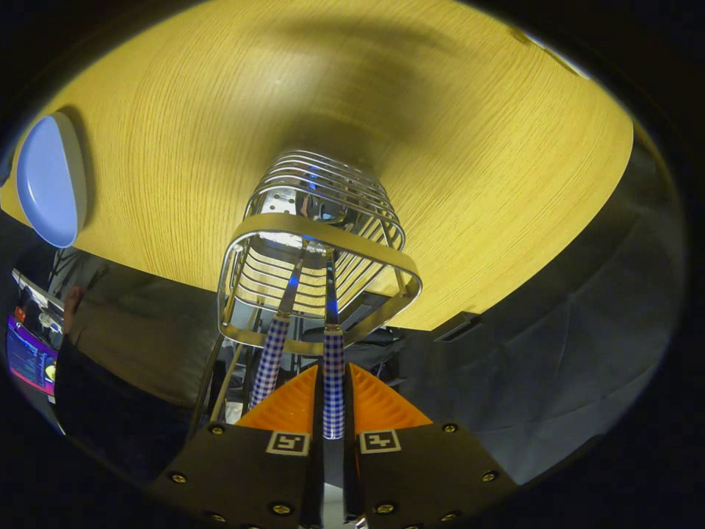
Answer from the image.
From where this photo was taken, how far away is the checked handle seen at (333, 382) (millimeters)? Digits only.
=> 111
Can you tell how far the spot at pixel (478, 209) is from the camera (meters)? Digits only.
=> 0.195
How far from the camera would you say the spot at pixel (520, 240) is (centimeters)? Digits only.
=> 22.8
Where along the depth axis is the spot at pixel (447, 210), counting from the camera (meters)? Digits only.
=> 0.196
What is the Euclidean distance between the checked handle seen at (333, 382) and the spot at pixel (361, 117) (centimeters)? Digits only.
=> 18.2
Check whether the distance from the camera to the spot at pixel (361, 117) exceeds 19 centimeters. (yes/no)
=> No
